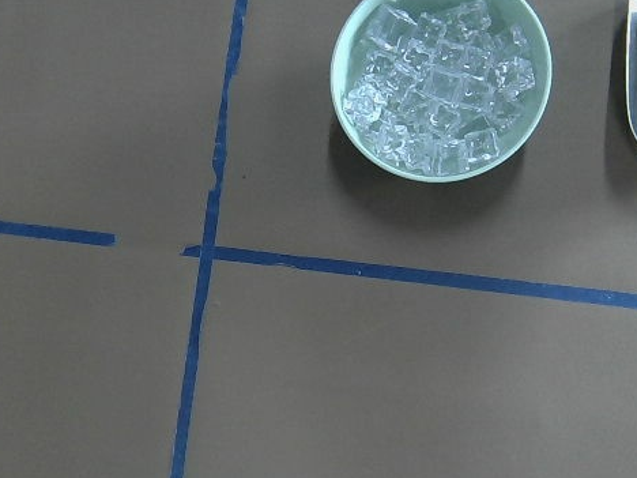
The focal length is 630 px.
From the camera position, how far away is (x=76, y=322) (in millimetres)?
481

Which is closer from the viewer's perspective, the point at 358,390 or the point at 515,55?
the point at 515,55

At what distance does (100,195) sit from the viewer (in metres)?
0.484

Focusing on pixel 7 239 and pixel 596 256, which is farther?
pixel 7 239

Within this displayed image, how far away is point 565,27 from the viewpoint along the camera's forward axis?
0.431 metres

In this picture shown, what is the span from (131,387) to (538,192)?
32.4cm

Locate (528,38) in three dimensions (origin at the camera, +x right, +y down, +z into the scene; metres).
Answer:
(0.132, -0.125, 0.391)

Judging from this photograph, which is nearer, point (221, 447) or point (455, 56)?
point (455, 56)

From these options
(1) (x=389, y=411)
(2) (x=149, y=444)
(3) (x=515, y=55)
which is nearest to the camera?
(3) (x=515, y=55)

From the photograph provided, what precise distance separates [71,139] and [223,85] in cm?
12.5

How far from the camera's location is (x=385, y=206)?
44.5 cm

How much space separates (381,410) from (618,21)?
1.032 ft

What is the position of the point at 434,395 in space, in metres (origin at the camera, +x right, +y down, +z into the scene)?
(0.080, 0.108, 0.429)

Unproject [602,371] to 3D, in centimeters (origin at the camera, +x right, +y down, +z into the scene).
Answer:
(19.0, 8.8, 41.0)

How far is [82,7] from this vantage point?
0.498 m

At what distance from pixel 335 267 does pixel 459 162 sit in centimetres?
11.5

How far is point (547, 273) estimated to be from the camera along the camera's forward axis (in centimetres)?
42.1

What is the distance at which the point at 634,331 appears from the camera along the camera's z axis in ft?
1.338

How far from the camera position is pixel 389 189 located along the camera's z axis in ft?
1.461

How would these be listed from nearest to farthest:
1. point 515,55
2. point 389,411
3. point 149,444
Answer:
point 515,55 < point 389,411 < point 149,444

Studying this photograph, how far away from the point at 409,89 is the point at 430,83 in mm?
14

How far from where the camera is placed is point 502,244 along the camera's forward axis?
0.428m

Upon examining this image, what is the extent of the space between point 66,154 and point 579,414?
0.417 m
